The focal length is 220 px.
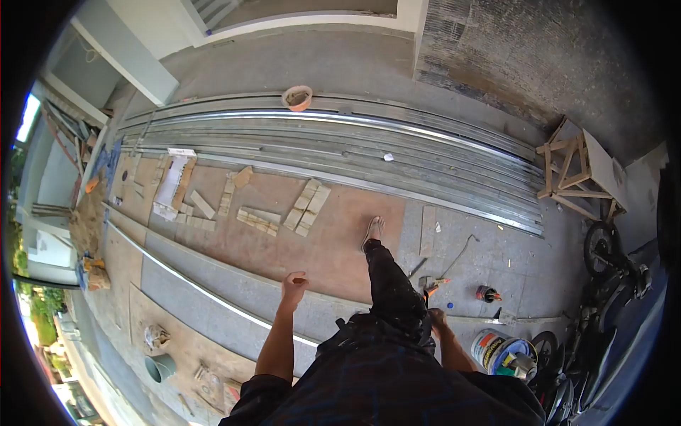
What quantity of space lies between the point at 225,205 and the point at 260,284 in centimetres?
64.6

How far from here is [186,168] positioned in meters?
1.590

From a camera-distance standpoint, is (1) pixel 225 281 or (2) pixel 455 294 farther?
(1) pixel 225 281

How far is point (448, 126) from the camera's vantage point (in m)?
1.351

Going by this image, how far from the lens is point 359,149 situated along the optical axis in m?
1.468

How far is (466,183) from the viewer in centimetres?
134.4

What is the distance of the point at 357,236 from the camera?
1.347 metres

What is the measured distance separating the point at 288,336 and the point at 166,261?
1728 millimetres

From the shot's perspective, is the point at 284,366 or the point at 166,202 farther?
the point at 166,202

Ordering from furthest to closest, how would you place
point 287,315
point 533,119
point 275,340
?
1. point 533,119
2. point 287,315
3. point 275,340

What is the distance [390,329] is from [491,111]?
6.205 ft

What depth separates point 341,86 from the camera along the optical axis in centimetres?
160.4

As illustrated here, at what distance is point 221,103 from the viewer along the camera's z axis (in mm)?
1736

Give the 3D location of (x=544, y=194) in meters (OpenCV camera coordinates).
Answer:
(1.583, -0.186, 1.148)

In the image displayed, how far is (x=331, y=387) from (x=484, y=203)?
1502 millimetres

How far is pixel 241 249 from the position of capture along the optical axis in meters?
1.434

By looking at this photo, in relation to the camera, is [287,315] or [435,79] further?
[435,79]

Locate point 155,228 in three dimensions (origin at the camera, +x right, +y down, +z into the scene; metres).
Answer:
(-1.775, 0.104, 1.518)

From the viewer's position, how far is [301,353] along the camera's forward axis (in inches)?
50.48

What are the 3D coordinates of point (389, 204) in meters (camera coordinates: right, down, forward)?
(0.305, -0.089, 1.388)

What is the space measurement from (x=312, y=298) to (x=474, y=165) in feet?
4.840

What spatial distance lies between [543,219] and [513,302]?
2.299ft

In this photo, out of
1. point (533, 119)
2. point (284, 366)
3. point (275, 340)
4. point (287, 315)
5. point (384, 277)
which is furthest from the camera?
point (533, 119)
